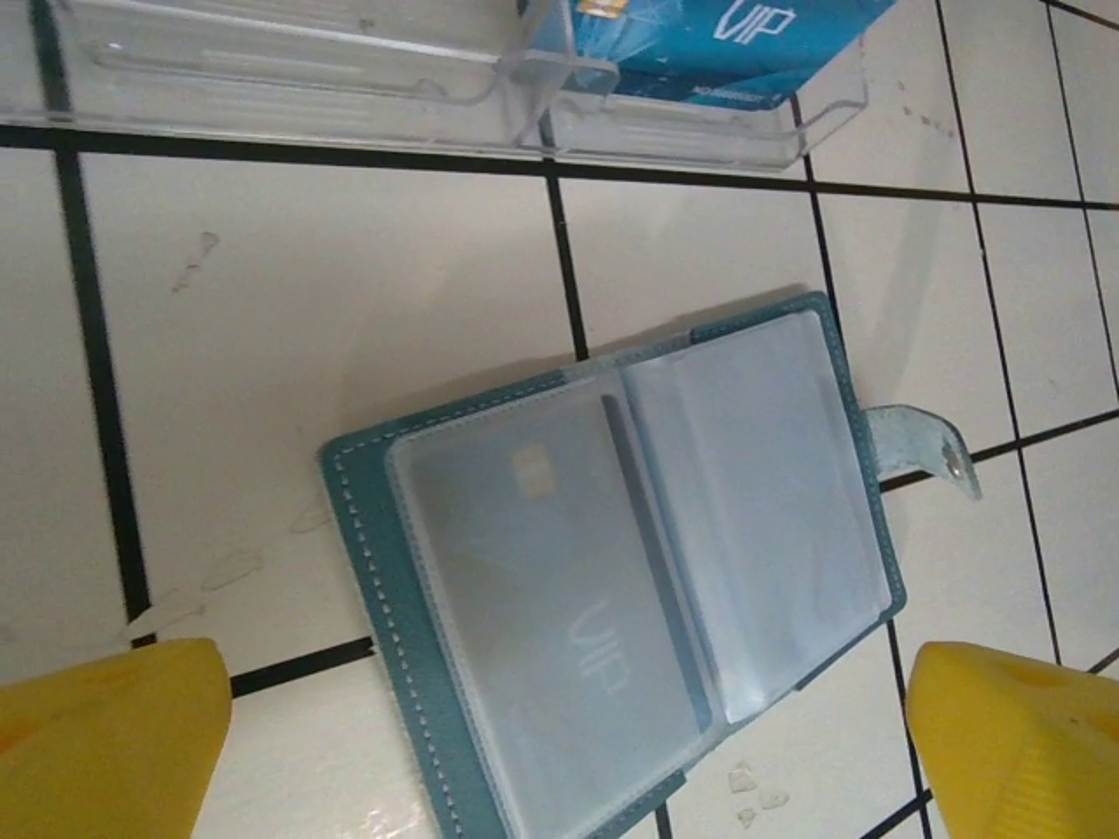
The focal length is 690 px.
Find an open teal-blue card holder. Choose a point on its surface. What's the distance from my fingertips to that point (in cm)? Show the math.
Where the fingertips would meet: pixel (566, 675), depth ≈ 9.4 cm
Open teal-blue card holder: pixel (614, 577), depth ≈ 15.8 cm
Ahead = object depth - fingertip depth = 15.8 - 9.4 = 6.4 cm
Right of the fingertips ≈ 1.2 cm
Down from the fingertips ≈ 0.1 cm
Straight-line distance = √(ahead² + right² + down²) = √(6.4² + 1.2² + 0.1²) = 6.5 cm
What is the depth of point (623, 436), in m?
0.162
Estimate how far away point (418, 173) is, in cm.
15.2
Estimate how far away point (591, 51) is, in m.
0.162
